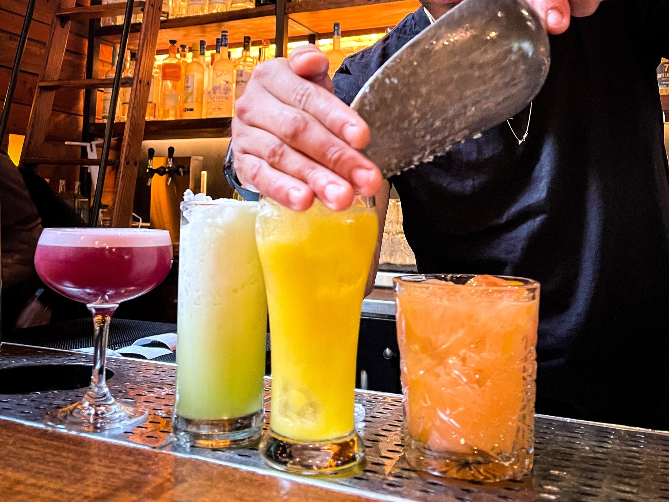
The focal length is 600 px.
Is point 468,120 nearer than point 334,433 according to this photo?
No

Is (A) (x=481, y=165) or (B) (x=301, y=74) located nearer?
(B) (x=301, y=74)

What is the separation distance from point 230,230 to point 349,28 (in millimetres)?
2445

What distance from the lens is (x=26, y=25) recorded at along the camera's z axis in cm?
248

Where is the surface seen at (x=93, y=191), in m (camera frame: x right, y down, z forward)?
(-1.39, -0.34, 3.48)

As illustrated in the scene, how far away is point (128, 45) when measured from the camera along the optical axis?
3.42 m

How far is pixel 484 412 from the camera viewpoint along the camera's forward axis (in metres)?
0.54

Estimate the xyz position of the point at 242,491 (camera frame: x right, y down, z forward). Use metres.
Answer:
(-0.08, 0.20, 0.50)

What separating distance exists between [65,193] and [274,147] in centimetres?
310

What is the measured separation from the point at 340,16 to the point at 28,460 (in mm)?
2510

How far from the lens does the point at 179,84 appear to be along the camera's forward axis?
3064 millimetres

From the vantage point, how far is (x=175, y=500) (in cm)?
48

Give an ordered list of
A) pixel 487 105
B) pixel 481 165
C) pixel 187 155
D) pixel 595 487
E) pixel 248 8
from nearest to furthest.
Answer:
pixel 595 487 < pixel 487 105 < pixel 481 165 < pixel 248 8 < pixel 187 155

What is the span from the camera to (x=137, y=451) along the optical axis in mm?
590

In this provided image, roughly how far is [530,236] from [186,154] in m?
2.52

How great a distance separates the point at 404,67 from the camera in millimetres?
550

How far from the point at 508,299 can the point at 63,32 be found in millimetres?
3201

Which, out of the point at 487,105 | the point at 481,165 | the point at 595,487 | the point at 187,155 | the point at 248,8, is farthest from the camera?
the point at 187,155

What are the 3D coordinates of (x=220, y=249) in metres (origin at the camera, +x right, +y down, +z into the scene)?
(-0.12, 0.00, 0.61)

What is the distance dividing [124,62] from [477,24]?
2934 mm

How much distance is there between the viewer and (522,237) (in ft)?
3.81

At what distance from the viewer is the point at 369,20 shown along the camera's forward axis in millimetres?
2725

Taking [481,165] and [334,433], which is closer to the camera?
[334,433]
